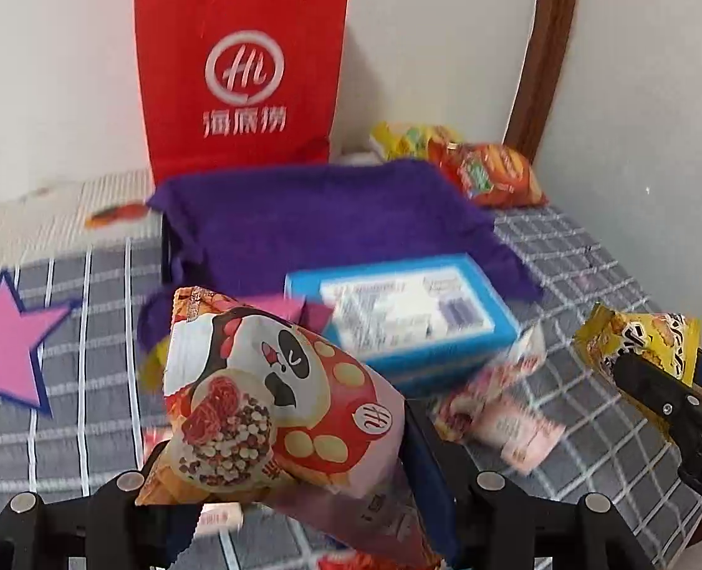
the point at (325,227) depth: 16.0 inches
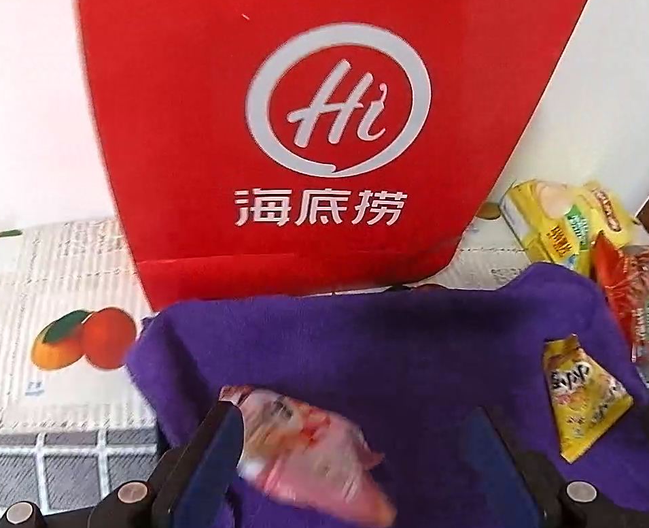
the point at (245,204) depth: 8.6 inches
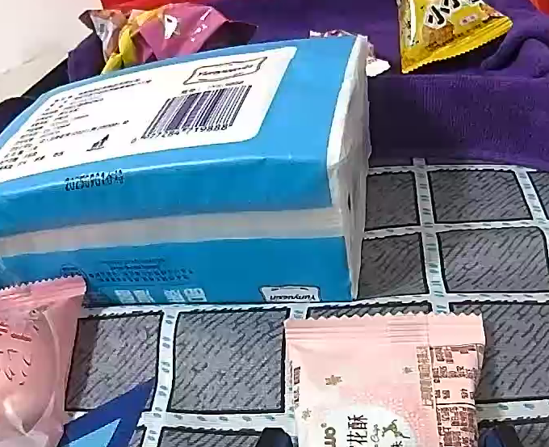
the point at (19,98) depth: 11.7 inches
